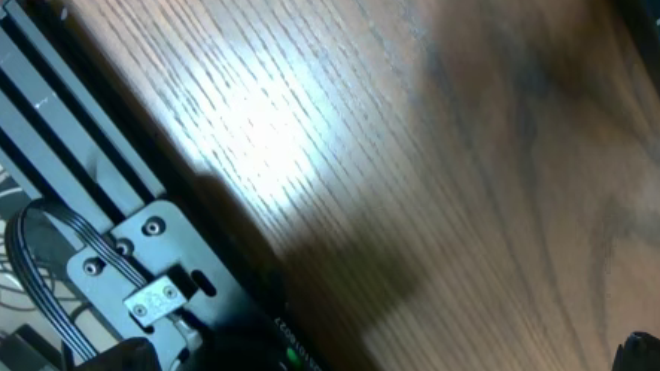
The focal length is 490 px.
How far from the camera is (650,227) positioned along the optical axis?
0.226 m

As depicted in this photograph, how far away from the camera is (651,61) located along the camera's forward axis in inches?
7.60

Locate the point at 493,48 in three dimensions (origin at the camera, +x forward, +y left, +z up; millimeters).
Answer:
(214, -75, 63)

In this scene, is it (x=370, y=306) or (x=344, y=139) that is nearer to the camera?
(x=344, y=139)

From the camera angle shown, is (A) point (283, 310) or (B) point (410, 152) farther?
(A) point (283, 310)

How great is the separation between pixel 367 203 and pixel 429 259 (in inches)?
1.76

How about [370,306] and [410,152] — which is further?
[370,306]

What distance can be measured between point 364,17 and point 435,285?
139 millimetres

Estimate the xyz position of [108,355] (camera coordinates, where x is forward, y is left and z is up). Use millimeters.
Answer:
(87, 37, -29)

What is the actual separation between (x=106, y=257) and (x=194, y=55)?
101mm

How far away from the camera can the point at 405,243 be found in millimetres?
248

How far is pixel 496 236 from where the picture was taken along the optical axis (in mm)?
239

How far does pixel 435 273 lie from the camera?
250 mm

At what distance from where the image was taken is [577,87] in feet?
0.697

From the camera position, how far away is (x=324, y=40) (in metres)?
0.225

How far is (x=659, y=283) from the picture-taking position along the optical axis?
233 mm

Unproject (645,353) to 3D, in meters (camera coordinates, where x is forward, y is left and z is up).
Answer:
(0.079, -0.056, -0.030)

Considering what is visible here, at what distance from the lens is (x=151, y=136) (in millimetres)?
250

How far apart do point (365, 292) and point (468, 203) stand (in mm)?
73

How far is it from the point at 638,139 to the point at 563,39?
6.1cm

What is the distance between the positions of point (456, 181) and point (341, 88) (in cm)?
7.1
